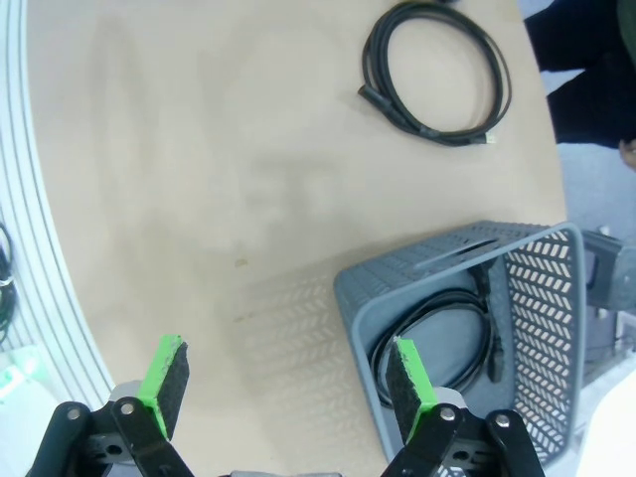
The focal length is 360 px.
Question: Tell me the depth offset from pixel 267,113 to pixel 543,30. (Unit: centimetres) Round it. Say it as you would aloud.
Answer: twenty-seven centimetres

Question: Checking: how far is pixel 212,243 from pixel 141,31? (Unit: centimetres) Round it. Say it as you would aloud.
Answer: twenty-four centimetres

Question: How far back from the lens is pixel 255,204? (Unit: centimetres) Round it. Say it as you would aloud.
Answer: thirty-four centimetres

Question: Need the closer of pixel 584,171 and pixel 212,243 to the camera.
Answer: pixel 212,243

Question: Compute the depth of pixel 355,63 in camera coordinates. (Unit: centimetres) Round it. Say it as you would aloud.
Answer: thirty-three centimetres

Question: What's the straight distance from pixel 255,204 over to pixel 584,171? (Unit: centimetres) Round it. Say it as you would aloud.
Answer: one hundred seventy-one centimetres

